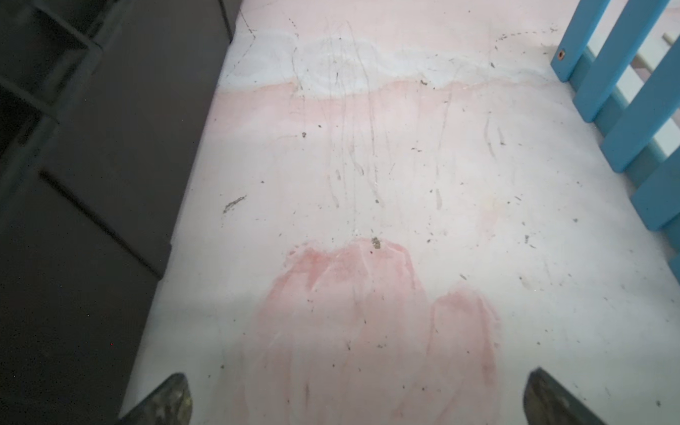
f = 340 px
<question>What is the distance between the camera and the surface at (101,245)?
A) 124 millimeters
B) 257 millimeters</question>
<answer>A)</answer>
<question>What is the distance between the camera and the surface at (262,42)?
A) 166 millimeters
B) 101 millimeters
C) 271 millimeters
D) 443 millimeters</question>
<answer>C)</answer>
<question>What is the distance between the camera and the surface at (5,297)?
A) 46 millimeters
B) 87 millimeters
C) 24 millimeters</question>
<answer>B)</answer>
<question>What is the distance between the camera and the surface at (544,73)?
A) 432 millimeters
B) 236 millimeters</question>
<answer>B)</answer>
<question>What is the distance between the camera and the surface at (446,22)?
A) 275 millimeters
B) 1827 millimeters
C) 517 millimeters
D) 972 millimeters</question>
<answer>A)</answer>
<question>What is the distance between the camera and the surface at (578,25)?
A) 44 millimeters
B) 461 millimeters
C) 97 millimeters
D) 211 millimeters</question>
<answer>D)</answer>
